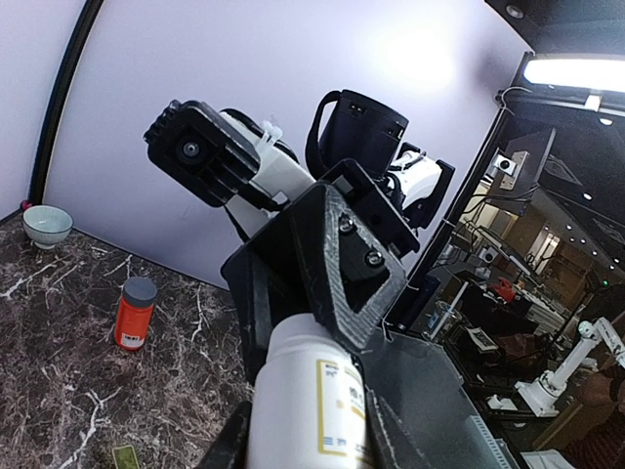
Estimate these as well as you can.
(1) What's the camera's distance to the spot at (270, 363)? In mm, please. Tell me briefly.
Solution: 93 mm from the camera.
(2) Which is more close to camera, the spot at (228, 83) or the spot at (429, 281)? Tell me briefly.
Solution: The spot at (228, 83) is the nearer one.
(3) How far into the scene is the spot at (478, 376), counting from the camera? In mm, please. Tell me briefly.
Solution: I'd estimate 2644 mm.
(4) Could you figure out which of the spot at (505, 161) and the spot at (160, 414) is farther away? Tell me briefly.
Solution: That would be the spot at (505, 161).
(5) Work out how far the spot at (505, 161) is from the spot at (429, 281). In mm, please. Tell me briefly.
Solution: That's roughly 395 mm.
